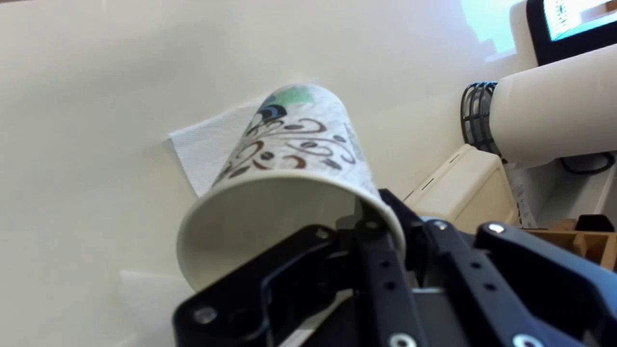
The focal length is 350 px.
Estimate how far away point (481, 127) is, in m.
0.598
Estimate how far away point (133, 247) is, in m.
0.273
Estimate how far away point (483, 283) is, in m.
0.090
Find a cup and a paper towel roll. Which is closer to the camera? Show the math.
Cup: pixel (251, 211), depth: about 17.9 cm
Paper towel roll: pixel (553, 105), depth: about 52.1 cm
Depths: 17.9 < 52.1
Answer: cup
